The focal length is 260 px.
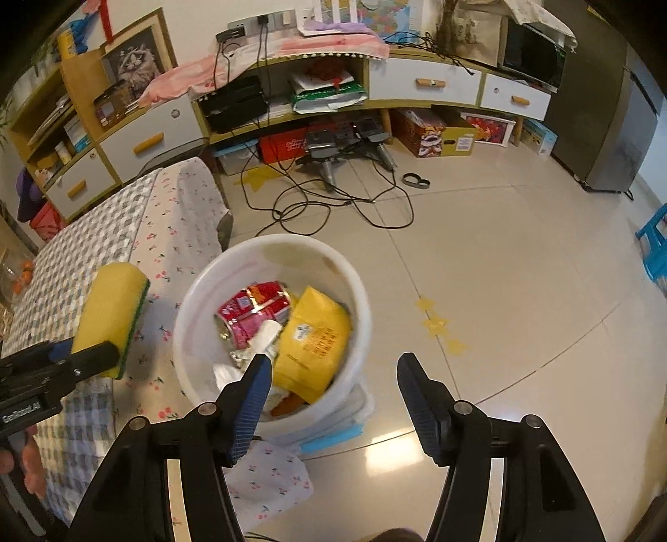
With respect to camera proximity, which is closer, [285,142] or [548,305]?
[548,305]

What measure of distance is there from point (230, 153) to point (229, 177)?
10.3 cm

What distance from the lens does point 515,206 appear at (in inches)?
26.64

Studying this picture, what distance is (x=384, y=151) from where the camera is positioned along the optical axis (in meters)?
0.742

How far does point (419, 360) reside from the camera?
0.472 meters

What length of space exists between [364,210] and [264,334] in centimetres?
54.5

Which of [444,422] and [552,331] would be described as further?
[552,331]

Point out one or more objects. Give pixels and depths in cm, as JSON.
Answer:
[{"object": "bed", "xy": [171, 225], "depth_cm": 28.3}]

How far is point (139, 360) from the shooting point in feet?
0.604

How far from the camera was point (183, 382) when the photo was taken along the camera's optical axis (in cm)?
18.5

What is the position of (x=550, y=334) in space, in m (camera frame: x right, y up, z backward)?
(0.528, -0.099, -0.461)

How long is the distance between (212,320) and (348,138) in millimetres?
750

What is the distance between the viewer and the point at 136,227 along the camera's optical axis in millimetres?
281

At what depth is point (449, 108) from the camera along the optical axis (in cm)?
78.8

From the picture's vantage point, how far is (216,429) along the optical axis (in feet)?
0.217

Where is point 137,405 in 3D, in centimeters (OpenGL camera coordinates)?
(-17.5, -10.0, -16.2)

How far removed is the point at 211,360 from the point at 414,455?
38.0 centimetres

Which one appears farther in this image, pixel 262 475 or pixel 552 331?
pixel 552 331
